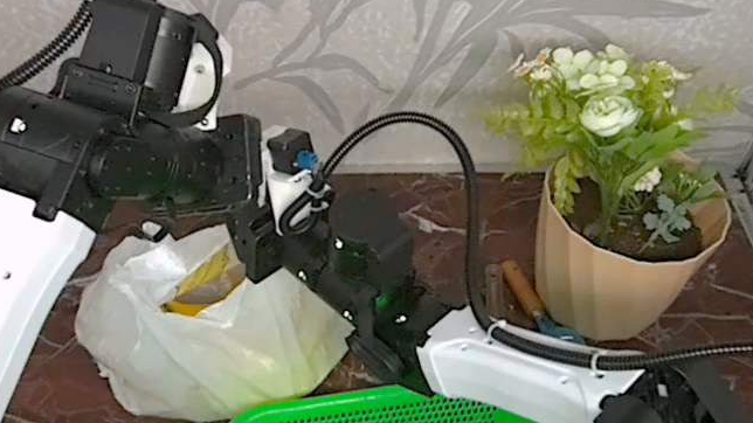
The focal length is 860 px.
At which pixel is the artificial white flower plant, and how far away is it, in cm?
(610, 129), 85.7 cm
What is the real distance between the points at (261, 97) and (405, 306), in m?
0.53
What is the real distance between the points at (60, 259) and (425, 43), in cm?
75.4
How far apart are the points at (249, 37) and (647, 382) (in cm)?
71.2
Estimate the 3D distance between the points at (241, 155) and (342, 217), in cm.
11.7
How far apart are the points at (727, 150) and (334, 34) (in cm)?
60.5
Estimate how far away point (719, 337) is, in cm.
105.9
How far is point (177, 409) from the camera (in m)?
0.92
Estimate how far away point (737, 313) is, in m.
1.08
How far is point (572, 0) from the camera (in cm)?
106.6
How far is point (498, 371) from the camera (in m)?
0.63
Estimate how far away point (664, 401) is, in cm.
58.2
